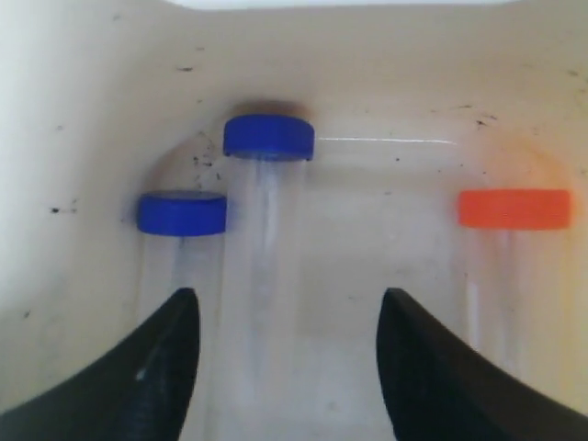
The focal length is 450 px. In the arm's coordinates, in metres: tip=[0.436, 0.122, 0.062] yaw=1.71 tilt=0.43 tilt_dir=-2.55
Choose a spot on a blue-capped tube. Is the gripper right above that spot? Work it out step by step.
Blue-capped tube: pixel (268, 137)
Going straight down, the gripper lands at: (320, 282)
Error right in the image ≈ -0.015 m
Error up in the image ≈ 0.055 m
Image right, in the arm's axes = (cos(yaw), sin(yaw)) = (cos(1.71), sin(1.71)) = (-0.139, 0.990)
Image up, in the arm's axes = (-sin(yaw), cos(yaw)) = (-0.990, -0.139)
Move = error right × image right + error up × image up = -0.015 × (-0.139, 0.990) + 0.055 × (-0.990, -0.139) = (-0.052, -0.022) m
Goal = tip + move = (0.436, 0.122) + (-0.052, -0.022) = (0.384, 0.100) m
Length of the move = √((-0.052)² + (-0.022)²) = 0.056 m
Lined up (within 0.02 m)? 0.056 ≥ 0.02, so no
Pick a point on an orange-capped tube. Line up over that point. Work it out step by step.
Orange-capped tube: pixel (514, 209)
Going straight down, the gripper lands at: (320, 282)
Error right in the image ≈ 0.069 m
Error up in the image ≈ 0.032 m
Image right, in the arm's axes = (cos(yaw), sin(yaw)) = (cos(1.71), sin(1.71)) = (-0.139, 0.990)
Image up, in the arm's axes = (-sin(yaw), cos(yaw)) = (-0.990, -0.139)
Move = error right × image right + error up × image up = 0.069 × (-0.139, 0.990) + 0.032 × (-0.990, -0.139) = (-0.041, 0.064) m
Goal = tip + move = (0.436, 0.122) + (-0.041, 0.064) = (0.395, 0.186) m
Length of the move = √((-0.041)² + 0.064²) = 0.076 m
Lined up before the move (within 0.02 m)? 0.076 ≥ 0.02, so no
